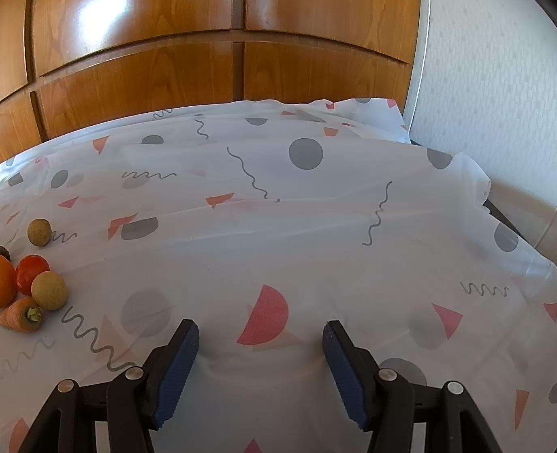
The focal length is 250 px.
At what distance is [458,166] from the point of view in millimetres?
200

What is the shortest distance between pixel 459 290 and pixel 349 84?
440mm

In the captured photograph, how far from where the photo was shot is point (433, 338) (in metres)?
0.117

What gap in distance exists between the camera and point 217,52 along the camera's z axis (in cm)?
33.7

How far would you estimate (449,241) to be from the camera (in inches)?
7.52

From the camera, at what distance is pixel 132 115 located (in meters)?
0.346

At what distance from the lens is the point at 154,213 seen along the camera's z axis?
0.607ft

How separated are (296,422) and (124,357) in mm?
88

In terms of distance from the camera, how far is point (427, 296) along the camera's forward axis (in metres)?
0.142

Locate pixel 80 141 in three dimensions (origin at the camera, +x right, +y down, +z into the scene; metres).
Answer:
(-0.317, -0.153, 0.296)

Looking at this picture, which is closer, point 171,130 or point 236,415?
point 236,415

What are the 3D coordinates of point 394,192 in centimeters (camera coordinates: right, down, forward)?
(11.0, -3.5, 21.7)

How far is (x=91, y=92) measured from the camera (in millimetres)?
294

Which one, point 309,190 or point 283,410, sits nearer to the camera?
point 283,410

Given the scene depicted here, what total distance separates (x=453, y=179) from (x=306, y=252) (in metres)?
0.177

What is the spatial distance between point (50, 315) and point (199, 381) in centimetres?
11.0

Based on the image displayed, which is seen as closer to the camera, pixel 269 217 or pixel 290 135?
pixel 269 217
